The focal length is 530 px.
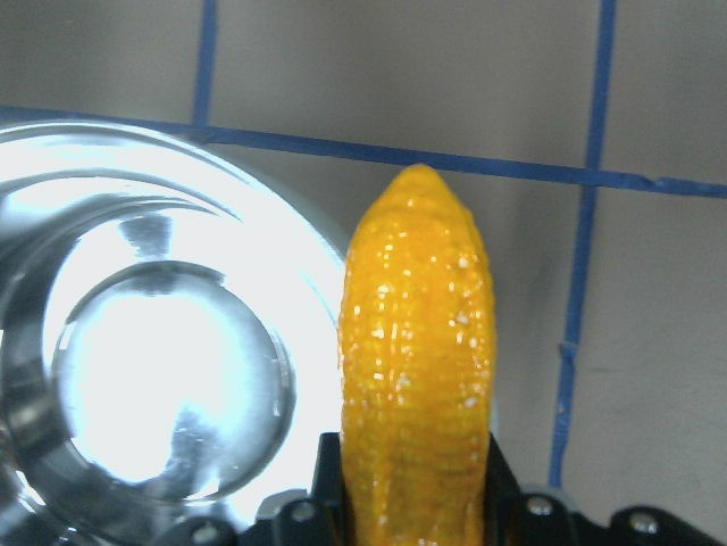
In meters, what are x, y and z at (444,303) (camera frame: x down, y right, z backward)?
(0.009, 0.019, -0.135)

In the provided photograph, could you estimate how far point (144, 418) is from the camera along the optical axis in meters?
0.275

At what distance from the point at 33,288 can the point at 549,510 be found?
248 mm

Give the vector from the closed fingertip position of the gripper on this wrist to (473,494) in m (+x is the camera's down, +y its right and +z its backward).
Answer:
(-0.003, 0.015, 0.025)

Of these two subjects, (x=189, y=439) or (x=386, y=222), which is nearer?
(x=386, y=222)

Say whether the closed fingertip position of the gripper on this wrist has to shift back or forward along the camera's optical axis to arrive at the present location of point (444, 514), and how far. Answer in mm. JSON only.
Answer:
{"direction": "back", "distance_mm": 27}

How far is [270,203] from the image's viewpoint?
19.9 centimetres

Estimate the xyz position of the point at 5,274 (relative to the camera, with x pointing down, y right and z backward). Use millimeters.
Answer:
(2, -169, -242)

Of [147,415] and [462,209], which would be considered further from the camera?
[147,415]

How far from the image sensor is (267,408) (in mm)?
275

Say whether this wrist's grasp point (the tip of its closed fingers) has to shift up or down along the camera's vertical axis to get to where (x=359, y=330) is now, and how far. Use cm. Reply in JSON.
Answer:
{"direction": "up", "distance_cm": 4.4}

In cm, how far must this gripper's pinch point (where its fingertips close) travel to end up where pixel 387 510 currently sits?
2.9

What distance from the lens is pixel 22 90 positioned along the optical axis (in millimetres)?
320

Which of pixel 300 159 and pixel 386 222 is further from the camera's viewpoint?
pixel 300 159

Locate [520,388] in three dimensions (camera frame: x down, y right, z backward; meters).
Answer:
(0.075, 0.094, -0.329)

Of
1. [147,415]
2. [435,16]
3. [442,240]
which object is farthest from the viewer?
[435,16]

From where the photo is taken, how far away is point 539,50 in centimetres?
31.9

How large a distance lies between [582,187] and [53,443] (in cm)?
33.0

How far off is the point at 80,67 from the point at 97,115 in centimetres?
3.1

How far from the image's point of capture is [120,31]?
12.54 inches

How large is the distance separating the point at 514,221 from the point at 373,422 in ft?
0.724

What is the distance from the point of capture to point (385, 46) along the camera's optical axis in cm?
31.9

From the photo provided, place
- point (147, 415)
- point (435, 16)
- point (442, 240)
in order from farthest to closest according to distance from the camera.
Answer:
point (435, 16), point (147, 415), point (442, 240)

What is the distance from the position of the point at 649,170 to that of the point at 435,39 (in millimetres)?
154

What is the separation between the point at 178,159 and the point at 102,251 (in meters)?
0.088

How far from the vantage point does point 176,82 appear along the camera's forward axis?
0.320 m

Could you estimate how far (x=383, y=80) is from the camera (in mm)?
320
